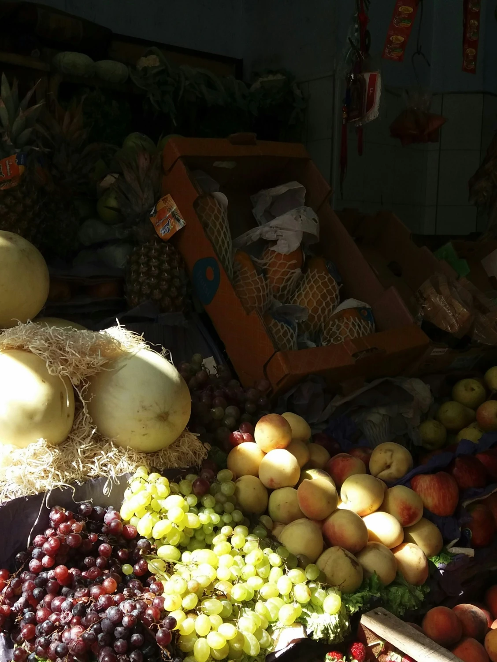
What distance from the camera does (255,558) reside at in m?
1.92

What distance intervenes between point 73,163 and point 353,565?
2.15 metres

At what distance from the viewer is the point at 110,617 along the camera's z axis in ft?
5.11

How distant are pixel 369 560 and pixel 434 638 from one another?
0.29 metres

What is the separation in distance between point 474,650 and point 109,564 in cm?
108

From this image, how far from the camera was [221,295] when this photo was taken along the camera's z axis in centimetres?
297

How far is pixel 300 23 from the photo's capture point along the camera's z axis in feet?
17.3

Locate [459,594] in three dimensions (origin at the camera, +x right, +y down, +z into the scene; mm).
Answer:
(690, 863, 2277)

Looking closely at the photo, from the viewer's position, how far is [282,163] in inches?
142

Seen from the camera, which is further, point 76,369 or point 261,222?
point 261,222

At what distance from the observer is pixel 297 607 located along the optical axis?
1.83 meters

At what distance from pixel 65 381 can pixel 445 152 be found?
15.3ft

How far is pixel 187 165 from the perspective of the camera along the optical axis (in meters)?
3.28

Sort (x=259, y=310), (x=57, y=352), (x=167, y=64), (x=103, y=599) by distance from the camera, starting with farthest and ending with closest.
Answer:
(x=167, y=64), (x=259, y=310), (x=57, y=352), (x=103, y=599)

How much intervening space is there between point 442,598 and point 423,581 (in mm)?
109

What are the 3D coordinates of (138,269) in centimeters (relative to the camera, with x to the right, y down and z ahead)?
(-47, -26, 301)

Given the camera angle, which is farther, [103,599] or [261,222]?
[261,222]

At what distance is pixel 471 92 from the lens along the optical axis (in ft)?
19.2

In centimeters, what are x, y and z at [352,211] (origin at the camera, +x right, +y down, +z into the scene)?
(57, -65, 397)

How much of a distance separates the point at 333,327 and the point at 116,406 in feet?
4.27

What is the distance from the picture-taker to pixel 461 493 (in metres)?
2.52

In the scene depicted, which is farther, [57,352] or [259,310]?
[259,310]

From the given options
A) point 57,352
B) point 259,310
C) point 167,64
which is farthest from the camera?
point 167,64
